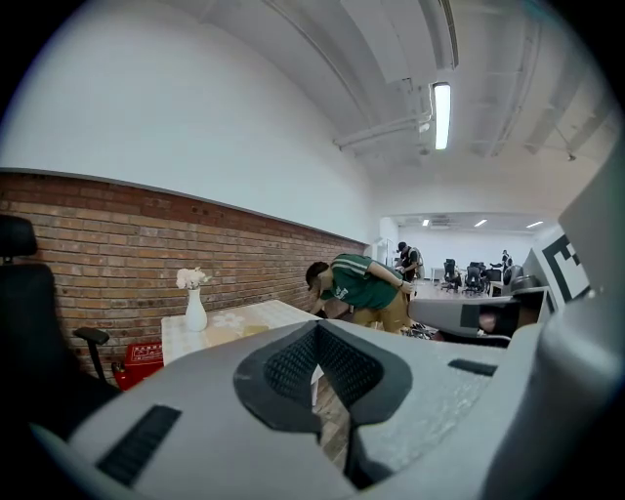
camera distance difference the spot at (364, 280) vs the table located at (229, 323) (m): 0.52
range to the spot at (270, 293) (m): 1.31
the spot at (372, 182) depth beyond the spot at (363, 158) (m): 0.64
